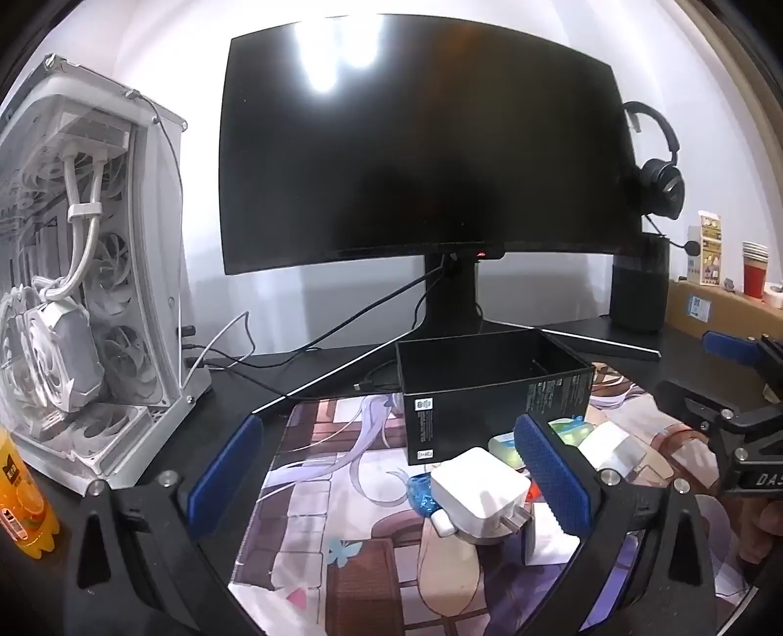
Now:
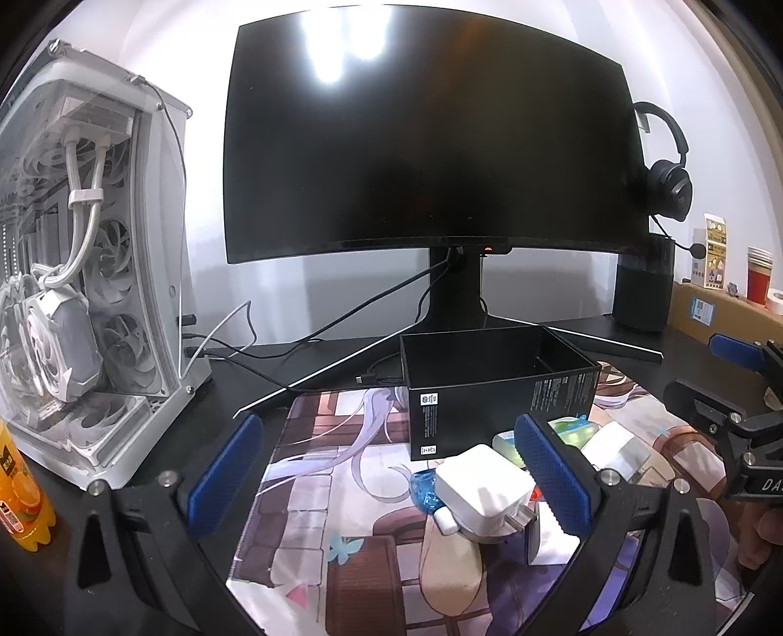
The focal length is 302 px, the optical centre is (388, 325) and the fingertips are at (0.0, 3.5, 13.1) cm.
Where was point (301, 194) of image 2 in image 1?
[295, 206]
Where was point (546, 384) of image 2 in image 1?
[540, 387]
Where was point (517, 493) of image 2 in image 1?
[512, 495]
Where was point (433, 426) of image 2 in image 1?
[429, 431]
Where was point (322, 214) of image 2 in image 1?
[316, 225]
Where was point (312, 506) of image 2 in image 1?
[311, 511]
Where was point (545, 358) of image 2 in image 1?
[541, 361]
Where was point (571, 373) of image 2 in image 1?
[565, 374]
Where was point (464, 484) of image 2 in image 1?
[460, 487]
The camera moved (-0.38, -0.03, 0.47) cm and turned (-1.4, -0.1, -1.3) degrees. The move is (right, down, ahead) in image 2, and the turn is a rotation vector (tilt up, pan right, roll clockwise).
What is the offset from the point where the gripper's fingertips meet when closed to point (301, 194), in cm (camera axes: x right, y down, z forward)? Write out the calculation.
In image 1: (295, 206)
Lens distortion: too large to triangulate
Estimated depth ≈ 29.6 cm
Right of the camera ≈ -9.5 cm
Down from the camera ≈ -14.1 cm
From the fingertips = (right, down, depth) - fingertips = (-9.5, -14.1, 29.6) - (0.0, 3.5, 13.1) = (-9.5, -17.6, 16.5) cm
If I closed now, would that point be between the fingertips? no
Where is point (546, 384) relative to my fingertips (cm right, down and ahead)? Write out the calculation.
In image 1: (540, 387)
Lens distortion: too large to triangulate
Estimated depth ≈ 21.6 cm
Right of the camera ≈ 12.8 cm
Down from the camera ≈ 4.8 cm
From the fingertips = (right, down, depth) - fingertips = (12.8, 4.8, 21.6) - (0.0, 3.5, 13.1) = (12.8, 1.3, 8.5) cm
If I closed now, would that point be between the fingertips? no
